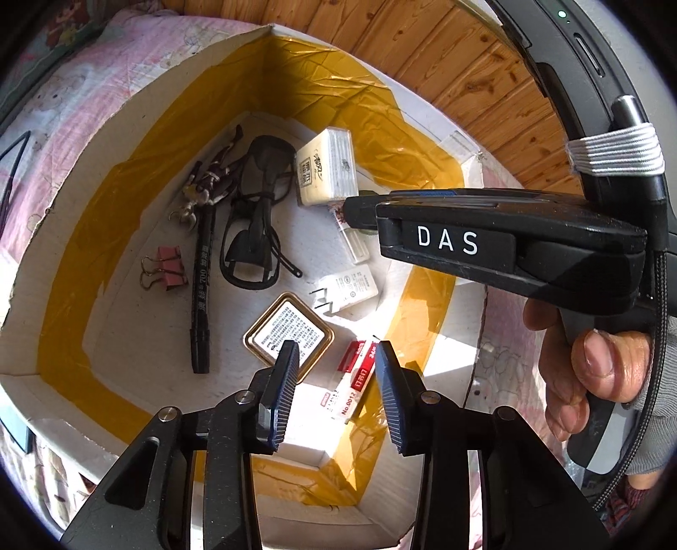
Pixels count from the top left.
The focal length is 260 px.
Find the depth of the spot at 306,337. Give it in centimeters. 16.3 cm from the camera.
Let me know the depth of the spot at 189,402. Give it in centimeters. Estimated at 16.2 cm.
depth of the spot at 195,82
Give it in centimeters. 12.1 cm or so.
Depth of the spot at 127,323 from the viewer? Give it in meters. Depth: 0.154 m.
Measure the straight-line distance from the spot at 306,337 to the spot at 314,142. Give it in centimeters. Best guess: 14.4 cm.
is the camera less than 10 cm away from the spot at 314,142 no
